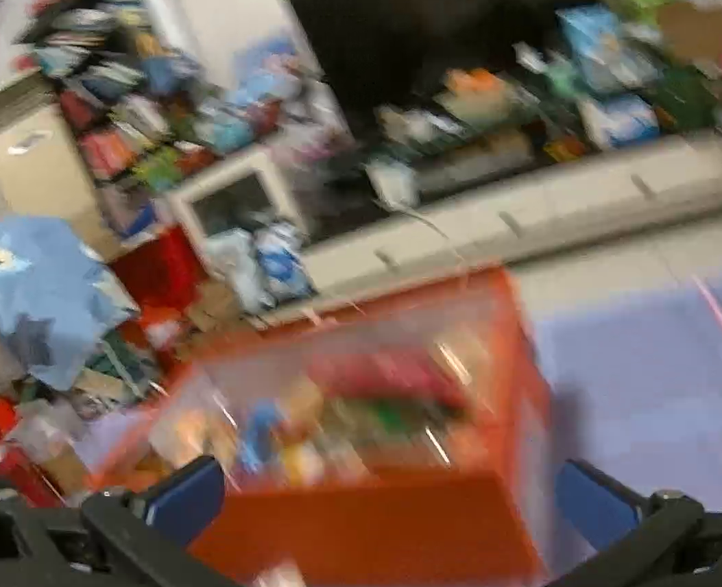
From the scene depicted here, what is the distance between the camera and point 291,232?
178.9 cm

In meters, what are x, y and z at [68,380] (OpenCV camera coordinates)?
(-0.877, 0.240, 1.329)

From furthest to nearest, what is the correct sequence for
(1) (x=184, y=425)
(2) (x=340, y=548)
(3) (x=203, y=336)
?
(3) (x=203, y=336) > (1) (x=184, y=425) > (2) (x=340, y=548)

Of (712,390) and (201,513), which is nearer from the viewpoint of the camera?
(201,513)

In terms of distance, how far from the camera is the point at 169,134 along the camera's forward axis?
6.588 ft

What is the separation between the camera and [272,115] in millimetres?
1823

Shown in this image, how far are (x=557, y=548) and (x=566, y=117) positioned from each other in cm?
145.1

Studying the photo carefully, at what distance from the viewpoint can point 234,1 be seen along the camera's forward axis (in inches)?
78.38

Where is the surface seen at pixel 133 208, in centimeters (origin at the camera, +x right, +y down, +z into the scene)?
(-109.5, -42.1, 227.2)

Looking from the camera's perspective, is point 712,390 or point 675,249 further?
point 675,249

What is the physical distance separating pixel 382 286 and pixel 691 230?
3.249 feet

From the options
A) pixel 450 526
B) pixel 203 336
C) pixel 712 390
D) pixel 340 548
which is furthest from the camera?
pixel 203 336

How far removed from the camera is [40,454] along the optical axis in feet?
1.588

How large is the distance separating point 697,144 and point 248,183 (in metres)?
1.485

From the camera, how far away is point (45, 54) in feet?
6.473

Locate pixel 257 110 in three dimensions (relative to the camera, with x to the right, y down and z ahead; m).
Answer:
(-0.395, -0.696, 1.826)

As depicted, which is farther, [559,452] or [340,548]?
[559,452]

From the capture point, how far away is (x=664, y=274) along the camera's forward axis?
1144 millimetres

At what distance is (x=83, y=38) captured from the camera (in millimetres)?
1922

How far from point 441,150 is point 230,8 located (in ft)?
4.179

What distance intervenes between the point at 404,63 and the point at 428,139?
326 mm

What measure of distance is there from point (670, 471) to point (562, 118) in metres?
1.414

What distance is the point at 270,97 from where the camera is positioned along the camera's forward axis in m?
1.877
